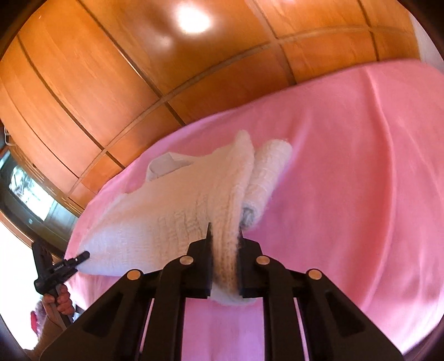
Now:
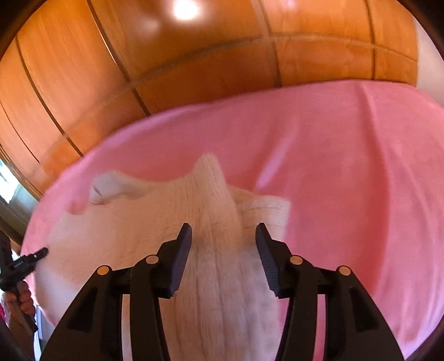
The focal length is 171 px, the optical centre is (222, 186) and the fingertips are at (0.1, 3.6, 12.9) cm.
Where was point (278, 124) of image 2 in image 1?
[295, 115]
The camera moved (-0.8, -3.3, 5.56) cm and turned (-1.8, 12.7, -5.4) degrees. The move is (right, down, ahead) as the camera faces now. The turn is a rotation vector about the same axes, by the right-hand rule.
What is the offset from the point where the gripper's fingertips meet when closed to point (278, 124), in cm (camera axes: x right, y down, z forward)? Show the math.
Same point in image 1: (295, 115)
Lens distortion: too large to triangulate
Depth ≈ 29.7 cm
Right of the camera ≈ 10.6 cm
Down from the camera ≈ -11.6 cm
Offset = (right, down, depth) - fingertips = (10.6, -11.6, 29.7) - (0.1, 3.6, 12.9) = (10.5, -15.2, 16.8) cm
Between the fingers? no
